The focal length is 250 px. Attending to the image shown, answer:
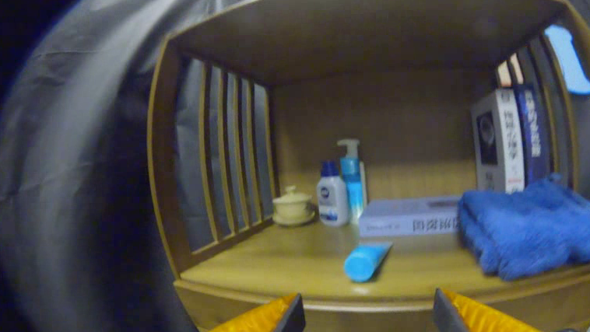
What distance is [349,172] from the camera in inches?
17.99

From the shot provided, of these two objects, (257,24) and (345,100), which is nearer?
(257,24)

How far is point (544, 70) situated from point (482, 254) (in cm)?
33.5

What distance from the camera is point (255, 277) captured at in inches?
10.51

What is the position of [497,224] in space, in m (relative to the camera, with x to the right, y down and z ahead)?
(0.179, 0.056, 0.170)

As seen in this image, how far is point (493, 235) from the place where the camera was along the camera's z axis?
162 mm

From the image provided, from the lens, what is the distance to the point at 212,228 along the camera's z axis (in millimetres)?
382

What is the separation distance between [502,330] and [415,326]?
124 millimetres

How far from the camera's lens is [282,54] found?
0.429m

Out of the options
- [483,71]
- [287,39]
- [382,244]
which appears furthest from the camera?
[483,71]

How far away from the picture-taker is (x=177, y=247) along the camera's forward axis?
297mm

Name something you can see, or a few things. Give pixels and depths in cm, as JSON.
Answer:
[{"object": "flat box", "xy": [409, 215], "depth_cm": 33.8}, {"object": "folded blue towel", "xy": [536, 225], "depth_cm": 14.0}, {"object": "countertop", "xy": [301, 264], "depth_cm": 28.8}, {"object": "wooden cabinet", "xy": [379, 144], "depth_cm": 51.1}, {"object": "blue tube", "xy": [367, 261], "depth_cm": 21.2}, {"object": "small lidded cup", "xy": [293, 206], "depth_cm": 48.0}]

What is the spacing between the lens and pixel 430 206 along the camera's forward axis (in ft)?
1.223

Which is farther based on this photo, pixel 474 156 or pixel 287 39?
pixel 474 156

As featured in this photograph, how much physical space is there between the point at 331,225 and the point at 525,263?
0.347m

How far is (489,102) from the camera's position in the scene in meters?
0.316

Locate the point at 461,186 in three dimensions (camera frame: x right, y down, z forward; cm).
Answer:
(33.9, 4.2, 44.1)

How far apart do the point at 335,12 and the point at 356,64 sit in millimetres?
207
